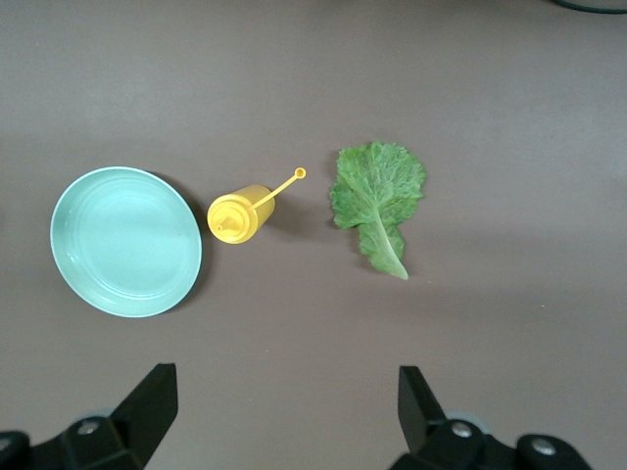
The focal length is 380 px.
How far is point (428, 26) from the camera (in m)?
0.441
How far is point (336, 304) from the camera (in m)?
0.510
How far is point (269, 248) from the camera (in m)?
0.501
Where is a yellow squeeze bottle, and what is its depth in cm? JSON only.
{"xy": [236, 214], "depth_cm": 34.1}
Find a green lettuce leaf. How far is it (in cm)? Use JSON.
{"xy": [375, 195], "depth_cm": 46.3}
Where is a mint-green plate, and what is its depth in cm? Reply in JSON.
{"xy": [124, 234], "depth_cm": 49.8}
